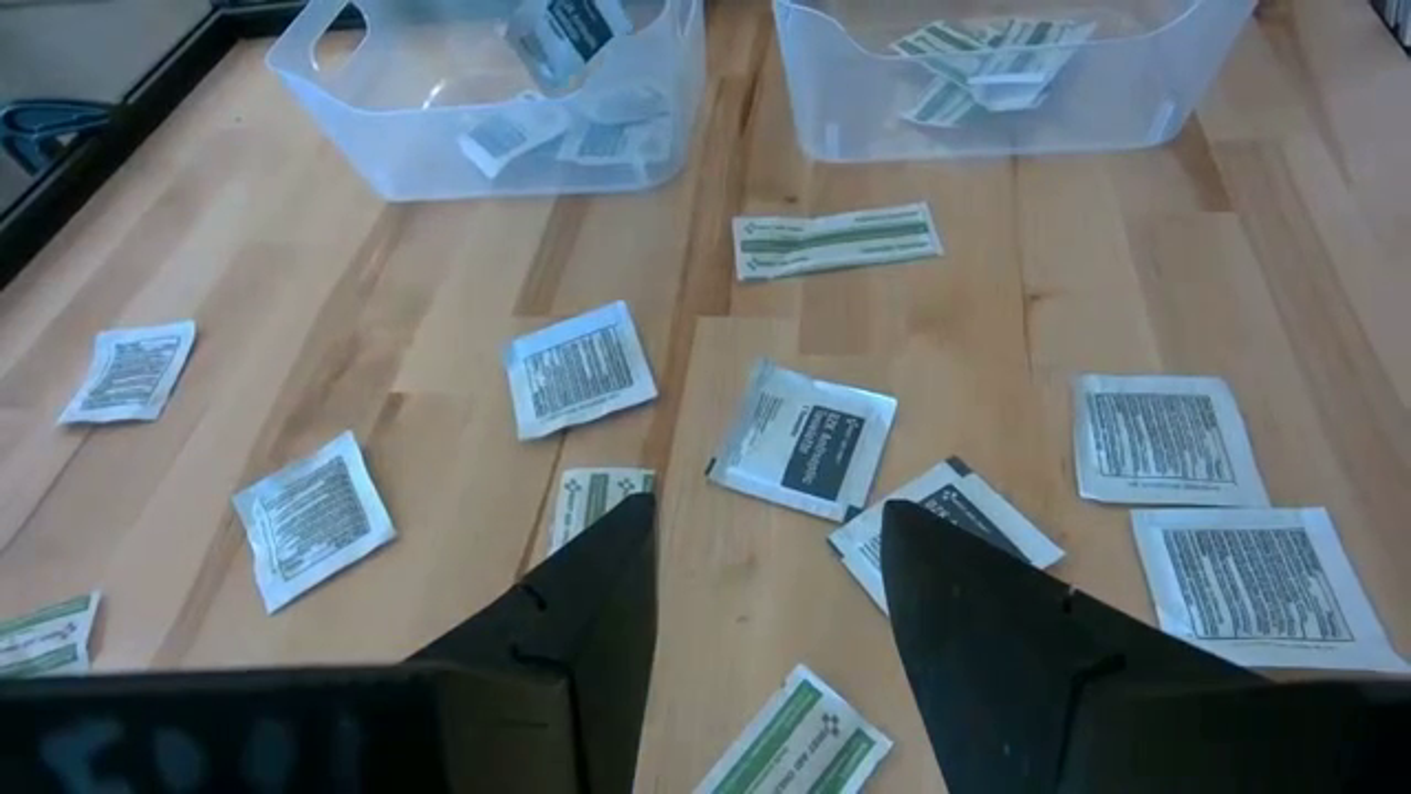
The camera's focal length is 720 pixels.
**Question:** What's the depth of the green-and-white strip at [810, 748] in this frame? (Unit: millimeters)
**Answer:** Around 204 mm

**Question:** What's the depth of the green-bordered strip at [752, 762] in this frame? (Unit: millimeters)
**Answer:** Around 204 mm

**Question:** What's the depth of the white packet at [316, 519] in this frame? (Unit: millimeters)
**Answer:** Around 273 mm

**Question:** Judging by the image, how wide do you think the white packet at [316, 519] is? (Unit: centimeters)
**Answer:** Around 5.0 cm

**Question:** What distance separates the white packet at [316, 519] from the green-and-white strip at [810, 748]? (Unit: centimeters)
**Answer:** Around 20.0 cm

